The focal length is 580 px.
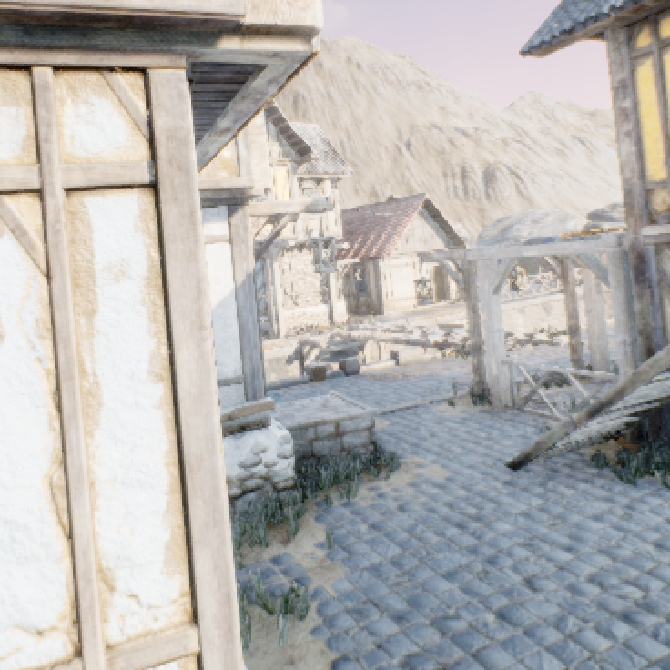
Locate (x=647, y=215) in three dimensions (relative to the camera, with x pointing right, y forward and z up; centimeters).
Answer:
(415, 797, 166)

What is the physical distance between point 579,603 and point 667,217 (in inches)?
195

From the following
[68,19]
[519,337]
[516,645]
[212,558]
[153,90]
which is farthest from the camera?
[519,337]

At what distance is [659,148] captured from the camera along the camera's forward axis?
765 centimetres

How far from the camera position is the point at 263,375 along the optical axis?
7.62 metres

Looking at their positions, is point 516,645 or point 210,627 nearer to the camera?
point 210,627

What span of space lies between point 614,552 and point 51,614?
5504 mm

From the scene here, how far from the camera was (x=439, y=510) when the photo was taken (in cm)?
734

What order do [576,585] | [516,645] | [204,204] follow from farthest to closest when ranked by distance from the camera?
[204,204]
[576,585]
[516,645]

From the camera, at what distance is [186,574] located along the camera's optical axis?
239 centimetres

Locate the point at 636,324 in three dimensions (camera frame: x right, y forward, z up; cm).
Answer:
(411, 842, 21)

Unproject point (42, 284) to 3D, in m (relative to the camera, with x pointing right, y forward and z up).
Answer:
(-1.08, 2.07, 0.19)

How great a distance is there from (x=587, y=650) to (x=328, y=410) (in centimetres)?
499

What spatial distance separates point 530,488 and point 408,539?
77.6 inches

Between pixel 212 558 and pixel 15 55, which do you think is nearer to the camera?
pixel 15 55

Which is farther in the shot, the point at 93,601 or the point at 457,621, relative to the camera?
the point at 457,621

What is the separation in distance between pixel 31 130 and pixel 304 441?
703 centimetres

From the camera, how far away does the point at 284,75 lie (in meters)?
2.56

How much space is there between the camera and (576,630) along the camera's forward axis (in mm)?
5079

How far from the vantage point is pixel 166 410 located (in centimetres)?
230

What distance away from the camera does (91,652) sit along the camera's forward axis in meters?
2.24

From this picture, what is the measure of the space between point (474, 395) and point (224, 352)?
19.6ft

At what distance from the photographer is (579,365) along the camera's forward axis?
1314 centimetres
